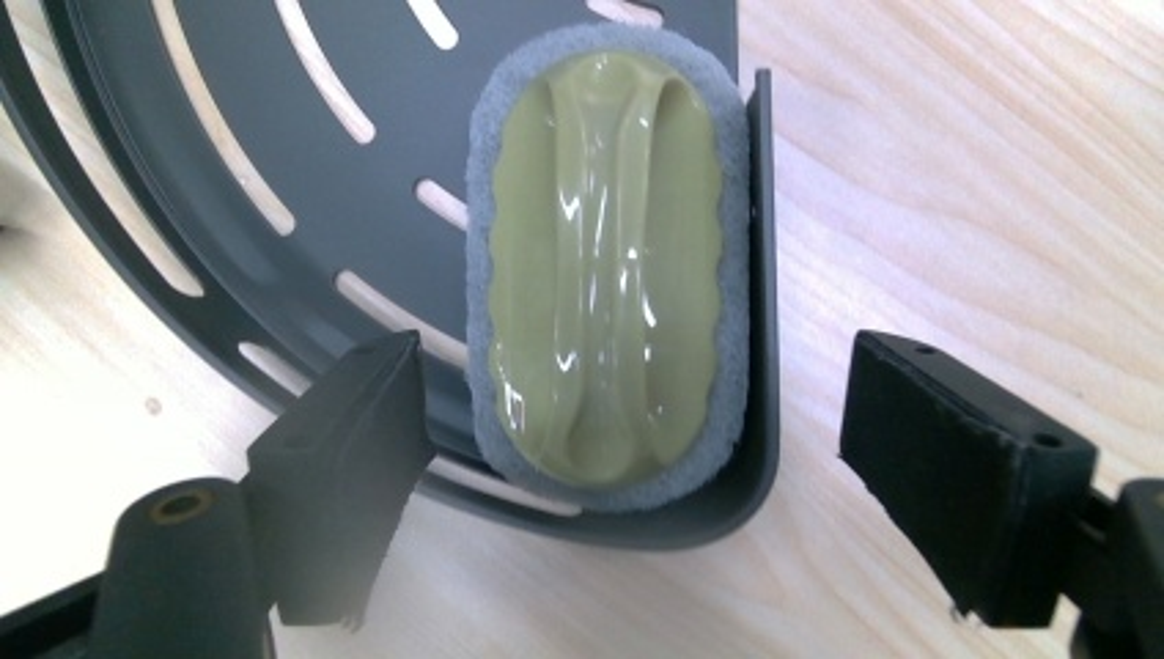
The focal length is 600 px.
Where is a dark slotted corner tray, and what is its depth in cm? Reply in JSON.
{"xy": [267, 306], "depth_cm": 19.8}
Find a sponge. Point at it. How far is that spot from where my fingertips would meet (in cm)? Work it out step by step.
Where the fingertips would meet: at (628, 363), depth ~ 11.2 cm
Sponge: at (608, 177), depth ~ 15.0 cm
Forward = object depth - fingertip depth = 15.0 - 11.2 = 3.8 cm
Right of the fingertips ~ -0.2 cm
Down from the fingertips ~ -4.5 cm
Straight-line distance = sqrt(forward**2 + right**2 + down**2) = sqrt(3.8**2 + (-0.2)**2 + (-4.5)**2) = 5.9 cm
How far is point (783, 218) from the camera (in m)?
0.189
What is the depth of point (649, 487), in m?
0.167
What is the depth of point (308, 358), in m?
0.198
